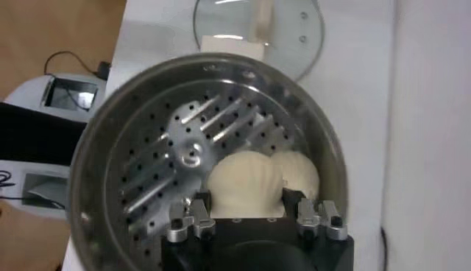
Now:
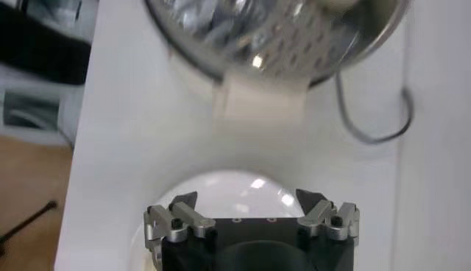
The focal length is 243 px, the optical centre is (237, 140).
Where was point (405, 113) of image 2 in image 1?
[382, 253]
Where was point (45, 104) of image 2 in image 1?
[59, 182]
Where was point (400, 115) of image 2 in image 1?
[378, 255]
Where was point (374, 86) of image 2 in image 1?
[349, 225]
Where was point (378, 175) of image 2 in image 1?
out of view
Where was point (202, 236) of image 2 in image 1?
on the gripper
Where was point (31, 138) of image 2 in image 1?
[43, 216]
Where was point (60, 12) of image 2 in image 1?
[79, 97]
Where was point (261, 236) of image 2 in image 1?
on the gripper
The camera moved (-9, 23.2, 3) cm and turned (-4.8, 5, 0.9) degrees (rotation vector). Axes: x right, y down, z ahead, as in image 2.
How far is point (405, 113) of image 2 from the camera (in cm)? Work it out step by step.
Same point in image 1: (382, 253)
Lens distortion: small
Corrected for the turn = (382, 253) rotated by (4.8, -5, -0.9) degrees = (352, 223)
Disparity in y = 223 - 113 = 110 px
Pixels from centre = 223 - 140 = 83 px
Depth = (focal length * move down - pixels from centre * move ahead) / disparity = (243 * 23.2 - 83 * 3) / 110 = (5637.6 - 249) / 110 = 5388.6 / 110 = 49.0 cm
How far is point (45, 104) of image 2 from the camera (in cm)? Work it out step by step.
Same point in image 1: (59, 182)
Lens distortion: small
Corrected for the turn = (59, 182) rotated by (4.8, -5, -0.9) degrees = (27, 167)
Disparity in y = 167 - 104 = 63 px
Pixels from centre = 167 - 140 = 27 px
Depth = (focal length * move down - pixels from centre * move ahead) / disparity = (243 * 23.2 - 27 * 3) / 63 = (5637.6 - 81) / 63 = 5556.6 / 63 = 88.2 cm
